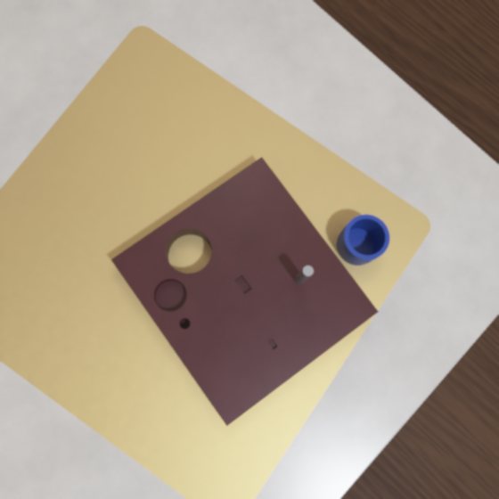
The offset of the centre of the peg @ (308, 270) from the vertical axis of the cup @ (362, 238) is 84 mm.
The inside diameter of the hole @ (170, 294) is 34 mm.
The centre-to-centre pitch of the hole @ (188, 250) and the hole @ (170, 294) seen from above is 51 mm.
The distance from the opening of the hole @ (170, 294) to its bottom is 15 mm.
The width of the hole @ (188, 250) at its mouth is 49 mm.
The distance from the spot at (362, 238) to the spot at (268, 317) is 147 mm.
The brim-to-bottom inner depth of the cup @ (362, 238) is 45 mm.
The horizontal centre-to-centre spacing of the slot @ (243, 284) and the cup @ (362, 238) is 140 mm.
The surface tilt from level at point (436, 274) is 0°.
